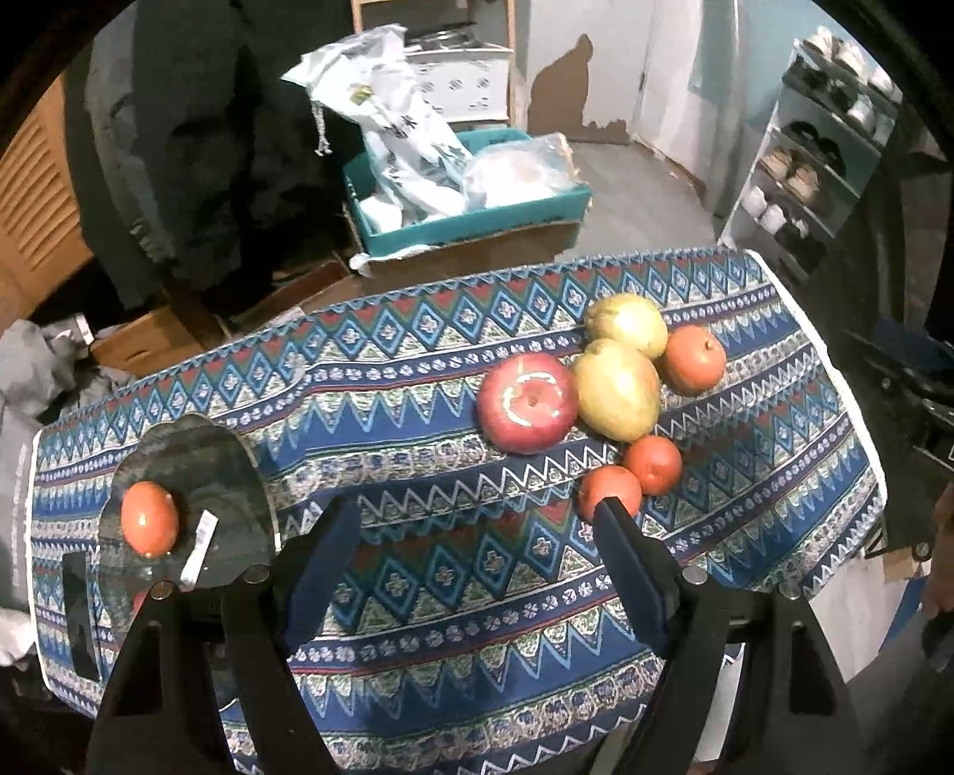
the red apple width, estimated: 2.7 in
3D distance between the blue patterned cloth at (448, 584) and the red apple at (528, 411): 5.0 in
distance from camera to the blue patterned cloth: 8.7 in
